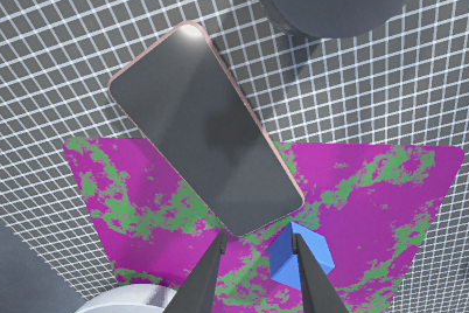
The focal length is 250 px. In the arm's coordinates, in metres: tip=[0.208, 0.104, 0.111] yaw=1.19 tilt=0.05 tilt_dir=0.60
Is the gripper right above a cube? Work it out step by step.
Cube: at (287, 262)
Where the gripper would land: (257, 191)
Error right in the image ≈ 0.023 m
Error up in the image ≈ -0.050 m
Image right, in the arm's axes = (cos(yaw), sin(yaw)) = (cos(1.19), sin(1.19)) = (0.372, 0.928)
Image up, in the arm's axes = (-sin(yaw), cos(yaw)) = (-0.928, 0.372)
Move = error right × image right + error up × image up = 0.023 × (0.372, 0.928) + (-0.050) × (-0.928, 0.372) = (0.055, 0.003) m
New position = tip + move = (0.208, 0.104) + (0.055, 0.003) = (0.263, 0.107) m
Length of the move = √(0.055² + 0.003²) = 0.055 m
Lined up (within 0.02 m)? 0.055 ≥ 0.02, so no
